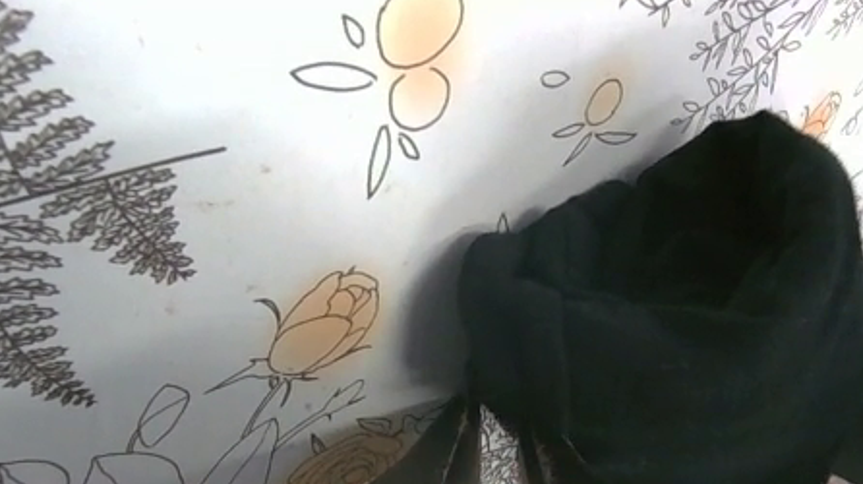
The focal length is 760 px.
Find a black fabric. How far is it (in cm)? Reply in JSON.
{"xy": [680, 324], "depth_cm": 11.1}
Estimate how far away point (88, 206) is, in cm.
7.6
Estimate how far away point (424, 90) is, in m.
0.097
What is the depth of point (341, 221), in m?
0.101
